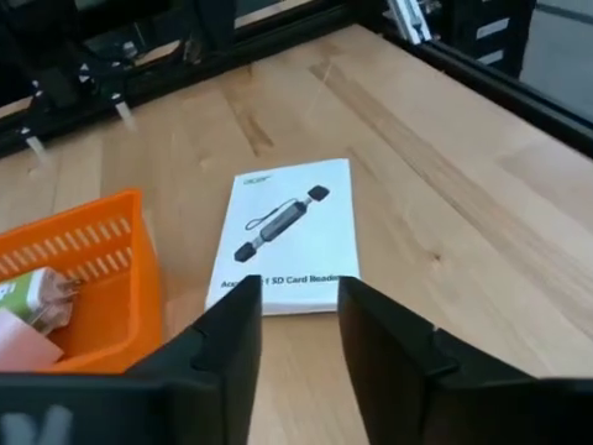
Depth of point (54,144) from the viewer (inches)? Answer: 17.4 inches
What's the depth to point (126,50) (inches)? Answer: 21.1 inches
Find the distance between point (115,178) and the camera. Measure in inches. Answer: 14.2 inches
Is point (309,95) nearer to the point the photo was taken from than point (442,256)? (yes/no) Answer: no
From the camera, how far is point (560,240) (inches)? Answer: 8.8 inches
